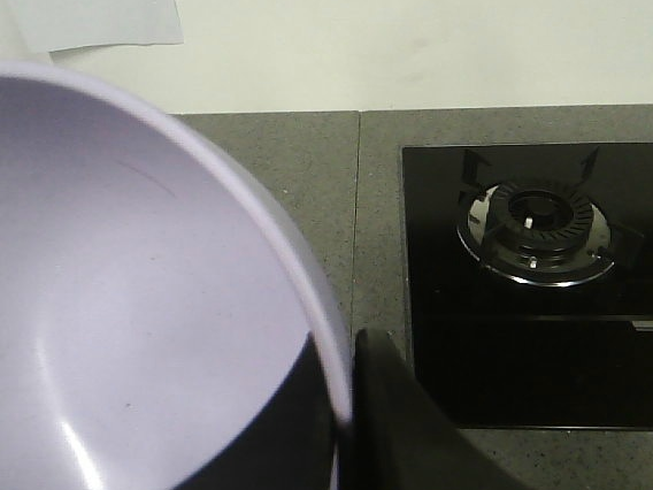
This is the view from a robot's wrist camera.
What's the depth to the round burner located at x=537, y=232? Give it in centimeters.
58.2 centimeters
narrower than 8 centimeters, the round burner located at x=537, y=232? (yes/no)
no
